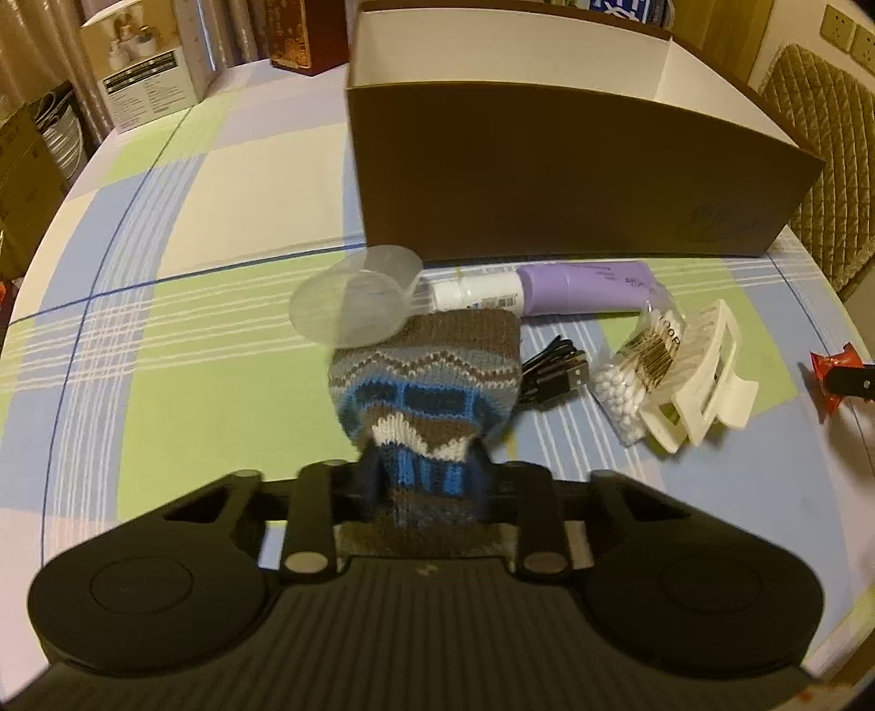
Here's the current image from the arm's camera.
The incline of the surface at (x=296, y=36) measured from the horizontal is 89°.
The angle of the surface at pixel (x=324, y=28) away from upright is 1°.
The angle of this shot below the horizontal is 61°.
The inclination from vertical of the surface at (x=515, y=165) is 0°.
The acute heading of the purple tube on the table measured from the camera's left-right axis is 16°.
